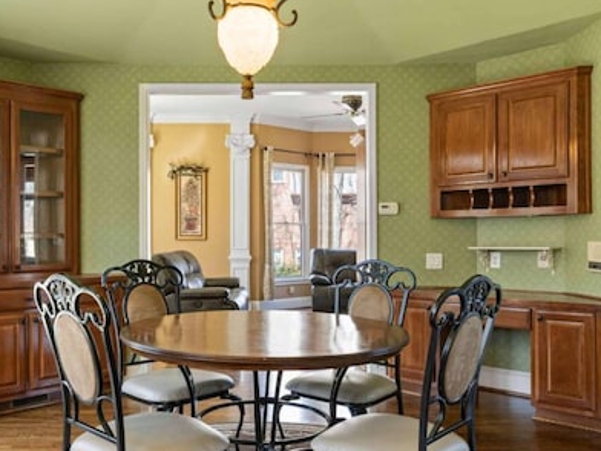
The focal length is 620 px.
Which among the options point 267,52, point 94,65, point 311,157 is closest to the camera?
point 267,52

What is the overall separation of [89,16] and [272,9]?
7.23 ft

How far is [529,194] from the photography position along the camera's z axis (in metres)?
4.64

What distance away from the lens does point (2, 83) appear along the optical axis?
4349 mm

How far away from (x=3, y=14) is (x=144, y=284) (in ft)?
6.92

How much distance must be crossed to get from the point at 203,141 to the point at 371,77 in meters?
4.33

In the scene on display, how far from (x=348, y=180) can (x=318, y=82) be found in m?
5.08

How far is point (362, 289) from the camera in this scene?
343cm

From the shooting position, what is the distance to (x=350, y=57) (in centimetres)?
494

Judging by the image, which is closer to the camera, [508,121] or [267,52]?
[267,52]

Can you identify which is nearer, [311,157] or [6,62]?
[6,62]

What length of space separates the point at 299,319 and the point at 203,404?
183 centimetres

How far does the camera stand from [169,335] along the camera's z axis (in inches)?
93.0

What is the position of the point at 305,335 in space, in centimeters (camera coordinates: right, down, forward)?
(2, 43, 241)

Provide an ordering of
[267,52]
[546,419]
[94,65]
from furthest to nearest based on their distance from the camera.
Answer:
[94,65], [546,419], [267,52]

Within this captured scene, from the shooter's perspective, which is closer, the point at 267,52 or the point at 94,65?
the point at 267,52

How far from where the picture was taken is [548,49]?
15.6ft

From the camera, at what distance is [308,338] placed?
234 centimetres

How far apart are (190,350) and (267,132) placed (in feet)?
24.3

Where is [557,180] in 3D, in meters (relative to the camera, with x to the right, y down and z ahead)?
(1.75, -0.31, 4.40)

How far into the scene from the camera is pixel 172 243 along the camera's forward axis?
8.90 m

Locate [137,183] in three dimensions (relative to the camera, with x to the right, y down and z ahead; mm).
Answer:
(-1309, -336, 4929)

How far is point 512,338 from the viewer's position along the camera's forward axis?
4.80m
